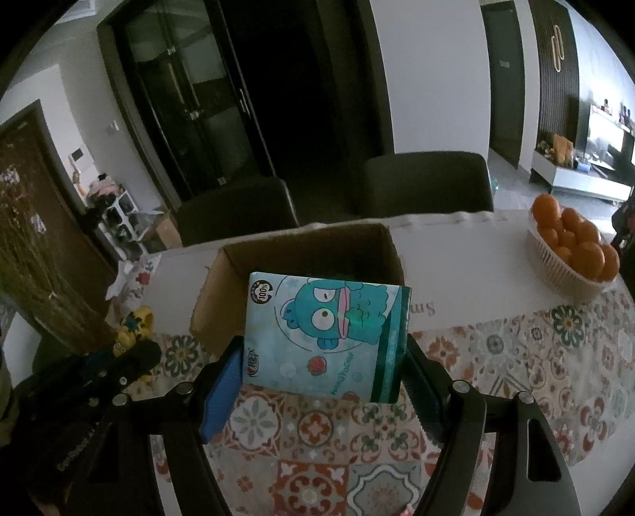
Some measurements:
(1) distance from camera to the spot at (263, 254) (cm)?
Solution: 34.2 cm
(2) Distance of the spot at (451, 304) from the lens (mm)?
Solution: 364 mm
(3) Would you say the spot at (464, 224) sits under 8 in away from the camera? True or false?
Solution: false
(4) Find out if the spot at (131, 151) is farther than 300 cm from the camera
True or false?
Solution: false
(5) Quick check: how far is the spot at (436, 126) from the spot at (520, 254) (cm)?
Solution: 100.5 cm
